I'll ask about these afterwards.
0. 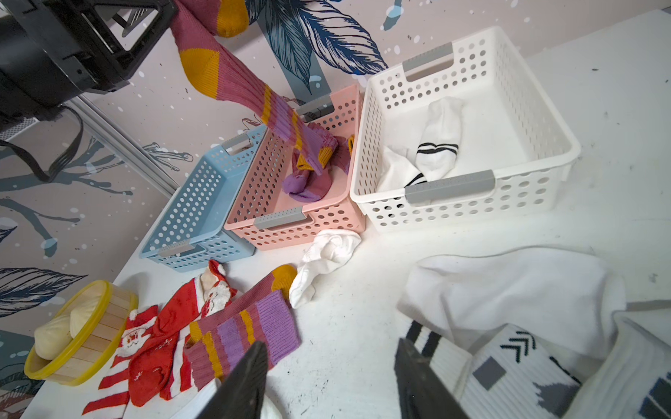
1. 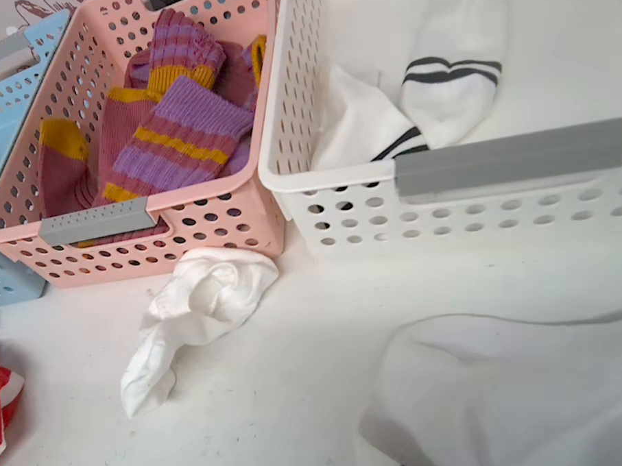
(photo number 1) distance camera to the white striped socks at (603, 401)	21.9 centimetres
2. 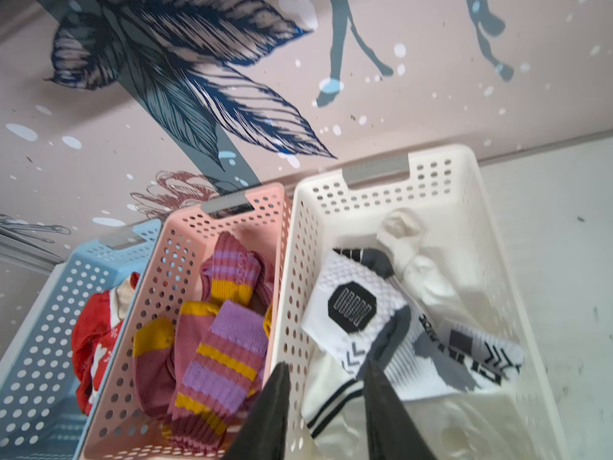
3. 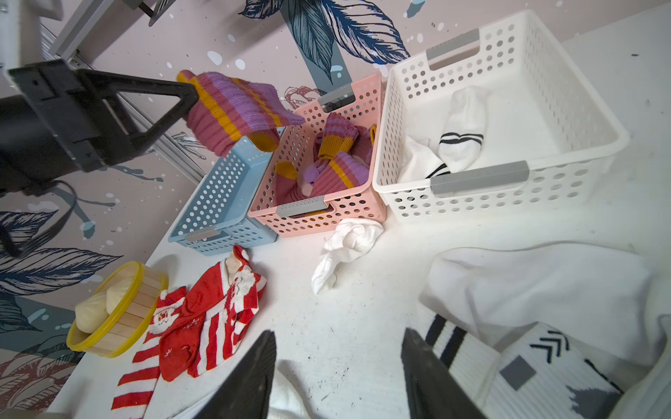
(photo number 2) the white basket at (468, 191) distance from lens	27.8 centimetres
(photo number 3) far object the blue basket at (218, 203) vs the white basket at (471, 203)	The blue basket
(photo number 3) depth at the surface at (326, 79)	55.7 centimetres
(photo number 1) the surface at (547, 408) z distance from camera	21.8 centimetres
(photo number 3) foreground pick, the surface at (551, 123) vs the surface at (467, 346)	The surface at (467, 346)
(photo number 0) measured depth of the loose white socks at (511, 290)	23.4 centimetres
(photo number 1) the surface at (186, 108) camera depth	35.6 centimetres
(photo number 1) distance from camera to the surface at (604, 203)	24.9 centimetres
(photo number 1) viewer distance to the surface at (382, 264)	29.2 centimetres
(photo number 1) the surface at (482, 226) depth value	26.3 centimetres
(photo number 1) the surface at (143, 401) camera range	24.0 centimetres
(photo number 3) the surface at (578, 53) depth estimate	35.5 centimetres
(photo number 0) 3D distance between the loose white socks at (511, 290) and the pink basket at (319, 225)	22.8 centimetres
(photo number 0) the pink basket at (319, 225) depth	35.8 centimetres
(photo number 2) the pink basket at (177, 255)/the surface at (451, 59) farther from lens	The pink basket at (177, 255)
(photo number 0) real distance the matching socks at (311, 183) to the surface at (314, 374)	28.0 centimetres
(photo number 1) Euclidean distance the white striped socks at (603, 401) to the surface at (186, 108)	29.7 centimetres
